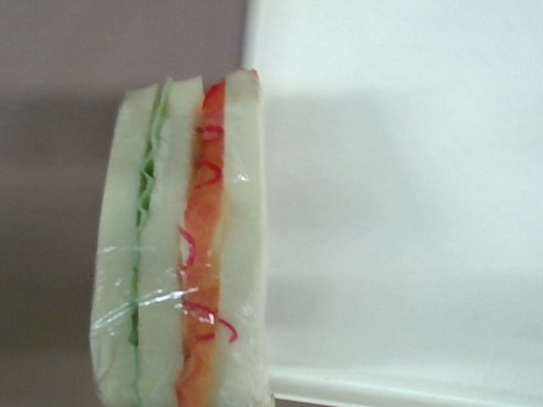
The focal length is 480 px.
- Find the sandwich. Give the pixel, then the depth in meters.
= 182,296, 0.116 m
